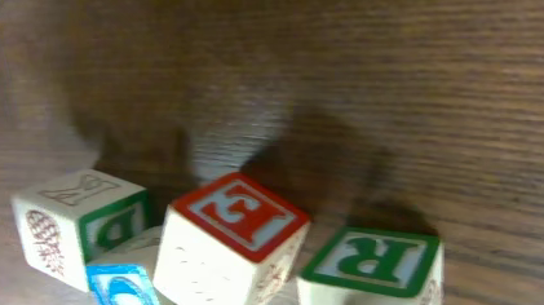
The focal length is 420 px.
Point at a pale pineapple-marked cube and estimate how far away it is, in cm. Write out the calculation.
Position in the image: (83, 212)
Opposite edges: (24, 248), (149, 211)
Size in the image = √((149 - 24)² + (248 - 211)²) = 130 px
Physical size ≈ 4.4 cm
Depth = focal length × physical size / size in the image = 420 × 4.4 / 130 = 14.2 cm
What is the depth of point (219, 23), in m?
0.12
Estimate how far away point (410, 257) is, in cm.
10.3
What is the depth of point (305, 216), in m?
0.13
